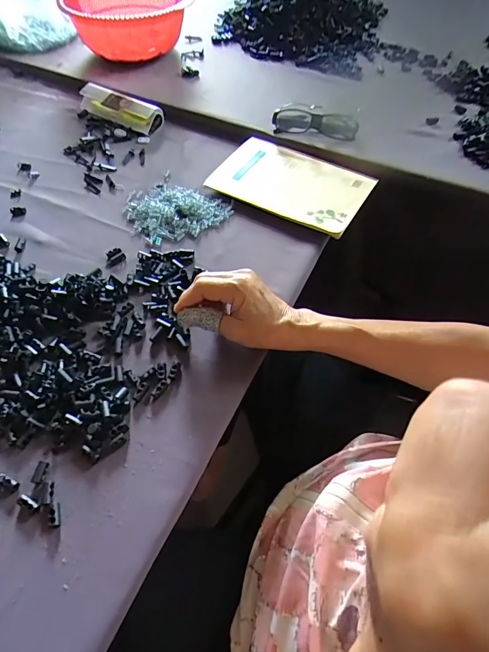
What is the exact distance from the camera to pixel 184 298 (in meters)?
0.366

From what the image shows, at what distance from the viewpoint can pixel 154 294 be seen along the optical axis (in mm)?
440

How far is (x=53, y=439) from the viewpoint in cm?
34.5

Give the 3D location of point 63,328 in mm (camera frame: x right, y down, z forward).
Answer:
(-193, 3, 409)

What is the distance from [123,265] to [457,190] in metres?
0.466

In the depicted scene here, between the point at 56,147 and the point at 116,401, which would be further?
the point at 56,147

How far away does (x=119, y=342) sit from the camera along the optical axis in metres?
0.400

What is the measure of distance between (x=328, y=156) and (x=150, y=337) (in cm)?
39.0

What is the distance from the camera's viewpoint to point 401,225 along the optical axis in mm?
615

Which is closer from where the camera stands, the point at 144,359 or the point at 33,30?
the point at 144,359

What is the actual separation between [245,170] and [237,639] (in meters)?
0.551

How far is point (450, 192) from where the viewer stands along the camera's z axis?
543 mm

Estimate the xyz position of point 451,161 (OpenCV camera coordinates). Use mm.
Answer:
(308, -244, 569)

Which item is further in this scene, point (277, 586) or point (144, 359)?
point (144, 359)

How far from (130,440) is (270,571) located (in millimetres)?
162

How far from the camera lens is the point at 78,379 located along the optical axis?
1.214 feet

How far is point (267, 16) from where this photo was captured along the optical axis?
2.556ft

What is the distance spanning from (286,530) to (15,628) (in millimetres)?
212

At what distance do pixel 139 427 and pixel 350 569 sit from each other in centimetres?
20.6

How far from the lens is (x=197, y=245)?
19.26 inches

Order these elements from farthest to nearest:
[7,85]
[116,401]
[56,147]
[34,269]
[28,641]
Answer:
[7,85] → [56,147] → [34,269] → [116,401] → [28,641]

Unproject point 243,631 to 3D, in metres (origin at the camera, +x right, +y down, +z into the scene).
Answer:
(-0.001, 0.259, 0.325)

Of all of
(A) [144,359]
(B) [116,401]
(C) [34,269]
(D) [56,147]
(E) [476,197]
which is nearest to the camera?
(B) [116,401]
